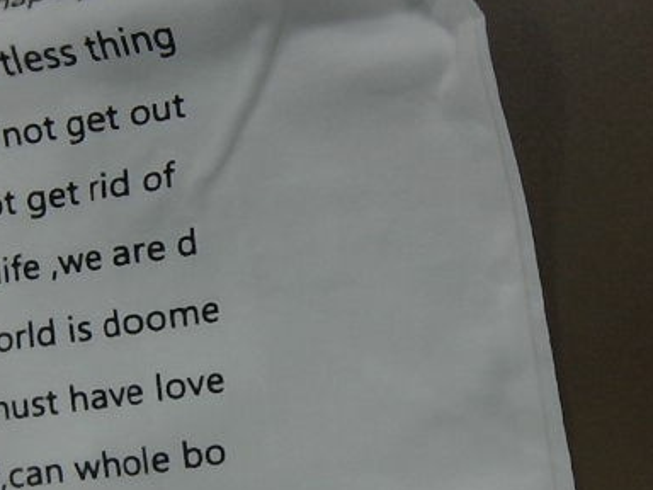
What's the camera depth reading for the spot at (x=494, y=106)?
A) 242 mm B) 162 mm C) 362 mm D) 108 mm
Answer: A
Can you tell how far the spot at (x=340, y=480) is from the camera?
A) 124 mm B) 240 mm C) 465 mm D) 64 mm
Answer: B
Checking: how far is the spot at (x=645, y=375) from my camera right now?
A) 147 mm B) 227 mm C) 351 mm
Answer: B
From the camera's point of view, is the spot at (x=16, y=385) more than 140 mm away?
A) No B) Yes
Answer: B
How much distance separates the camera from the spot at (x=317, y=463)?
A) 242 mm B) 148 mm C) 91 mm
Answer: A
I'm checking: the spot at (x=380, y=79) further than 150 mm from the camera?
A) No B) Yes
Answer: B
Does the spot at (x=402, y=172) lie beyond 300 mm of the camera?
A) Yes B) No
Answer: B
Straight-line distance, the spot at (x=402, y=172) to the spot at (x=340, y=480)?
A) 173 mm B) 98 mm
Answer: B
